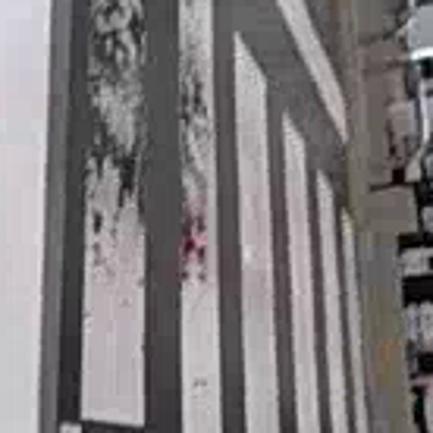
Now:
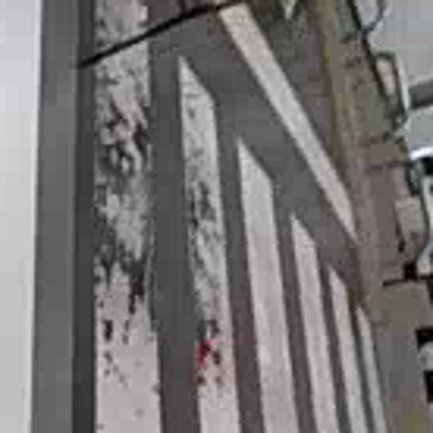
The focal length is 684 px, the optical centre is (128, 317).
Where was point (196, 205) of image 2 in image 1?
[188, 100]
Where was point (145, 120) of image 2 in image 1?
[142, 9]
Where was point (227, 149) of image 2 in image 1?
[223, 42]
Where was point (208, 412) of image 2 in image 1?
[190, 306]
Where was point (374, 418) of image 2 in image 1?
[350, 320]
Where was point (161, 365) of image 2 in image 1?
[148, 259]
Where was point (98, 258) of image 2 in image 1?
[91, 150]
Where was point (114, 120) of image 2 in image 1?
[110, 8]
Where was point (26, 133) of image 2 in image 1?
[39, 37]
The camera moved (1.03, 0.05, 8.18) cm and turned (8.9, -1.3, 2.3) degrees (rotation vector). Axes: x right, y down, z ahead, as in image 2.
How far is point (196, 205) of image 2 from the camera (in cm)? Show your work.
Same point in image 1: (188, 100)
Lens distortion: small
With the camera's turn undone = (188, 100) rotated by (-8.9, 1.3, -2.3) degrees = (195, 210)
Shift in y = 210 − 205 = 5 px, too small to triangulate
Depth by eye ≈ 296.9 cm
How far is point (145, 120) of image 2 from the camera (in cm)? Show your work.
Same point in image 1: (142, 9)
Lens distortion: small
With the camera's turn undone = (142, 9) rotated by (-8.9, 1.3, -2.3) degrees = (147, 129)
Shift in y = 129 − 120 = 9 px, too small to triangulate
Depth by eye ≈ 271.0 cm
